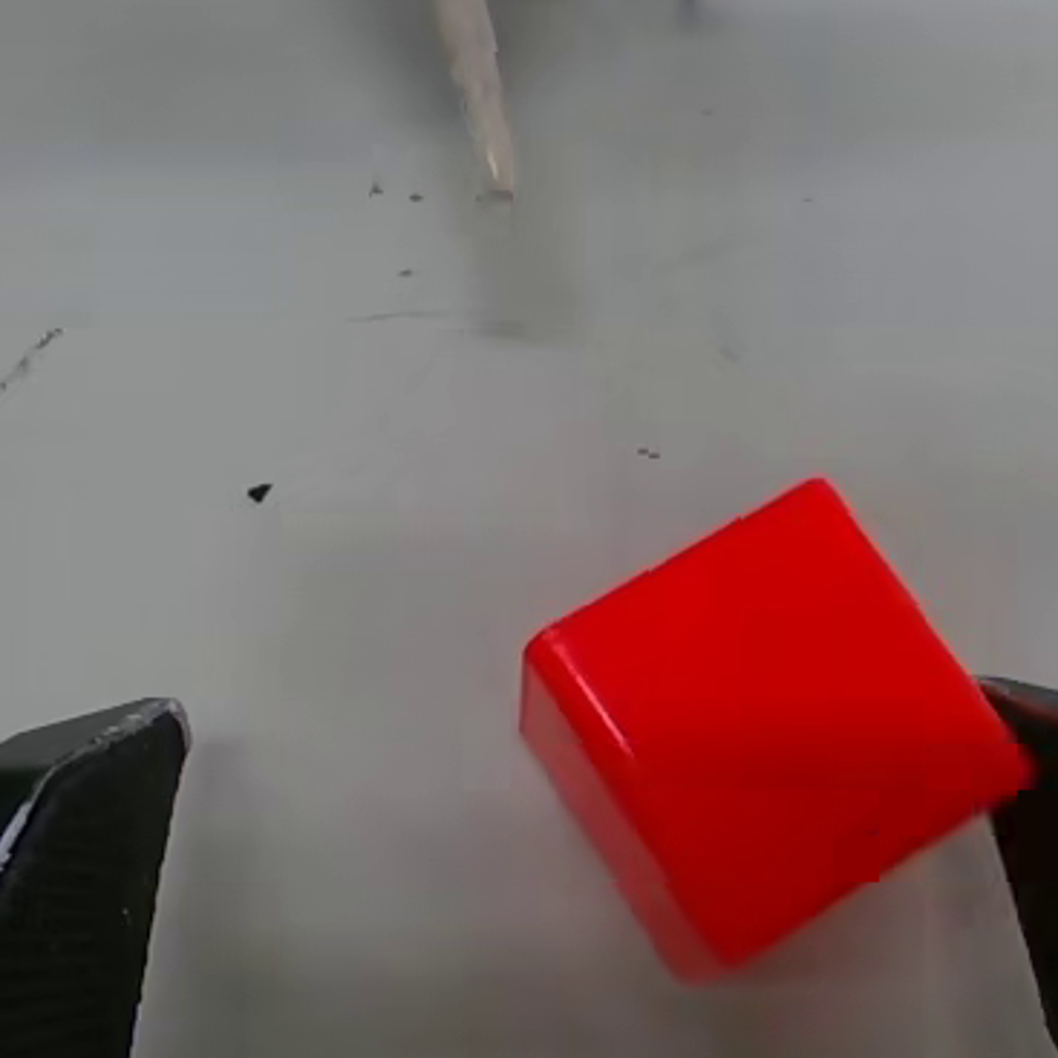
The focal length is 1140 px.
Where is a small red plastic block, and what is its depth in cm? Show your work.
Pixel: (756, 722)
Opposite edges: (661, 567), (861, 884)
Apparent span = sqrt((861 - 661)**2 + (884 - 567)**2) = 375 px
Actual span ~ 2.8 cm
Distance = focal length * actual span / apparent span = 1140 * 2.8 / 375 = 8.5 cm
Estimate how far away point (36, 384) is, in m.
0.128
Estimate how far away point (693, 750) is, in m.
0.083
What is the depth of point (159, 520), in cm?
12.1
